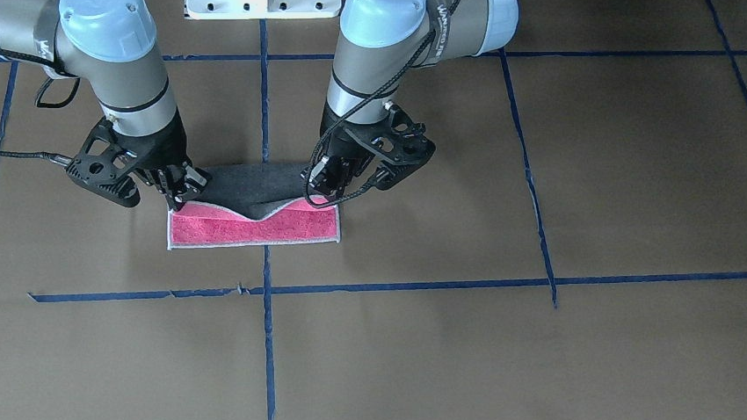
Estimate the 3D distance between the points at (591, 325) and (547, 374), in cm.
9.9
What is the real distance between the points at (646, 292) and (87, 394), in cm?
77.1
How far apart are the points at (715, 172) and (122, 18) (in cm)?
90.4
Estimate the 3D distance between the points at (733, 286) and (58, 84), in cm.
105.2
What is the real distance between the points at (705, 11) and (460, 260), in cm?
68.1
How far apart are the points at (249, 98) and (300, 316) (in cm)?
36.1
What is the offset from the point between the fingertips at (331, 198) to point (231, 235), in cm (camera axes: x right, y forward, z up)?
-14.1, 1.3, -5.2
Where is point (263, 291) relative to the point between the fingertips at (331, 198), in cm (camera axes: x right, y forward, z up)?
-9.4, -1.4, -12.8
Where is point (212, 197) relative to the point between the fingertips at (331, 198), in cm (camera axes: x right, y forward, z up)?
-16.8, 0.8, 0.2
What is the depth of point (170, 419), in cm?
76.1
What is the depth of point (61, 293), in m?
0.818
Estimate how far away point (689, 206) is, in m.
0.919
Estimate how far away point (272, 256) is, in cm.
85.1
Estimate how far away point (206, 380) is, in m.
0.781
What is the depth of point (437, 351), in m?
0.810
